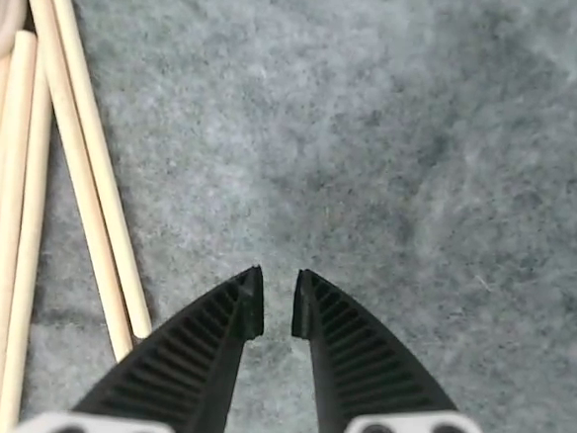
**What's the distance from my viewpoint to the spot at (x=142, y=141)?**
Approx. 141 millimetres

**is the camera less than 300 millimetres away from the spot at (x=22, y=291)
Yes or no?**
Yes

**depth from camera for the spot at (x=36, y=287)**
Approx. 149 millimetres

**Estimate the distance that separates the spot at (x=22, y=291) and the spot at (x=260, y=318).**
Approx. 82 millimetres

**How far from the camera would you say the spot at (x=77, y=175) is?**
Approx. 138 millimetres

